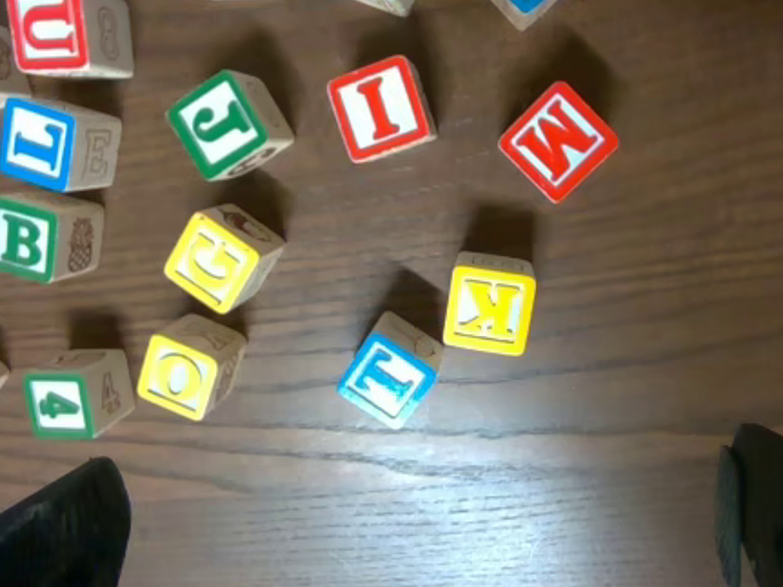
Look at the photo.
The distance from the camera to the yellow cube at [493, 280] comes out to twenty-one centimetres.
I need to move sideways to line up with the yellow cube at [493, 280], and the move is three centimetres to the right.
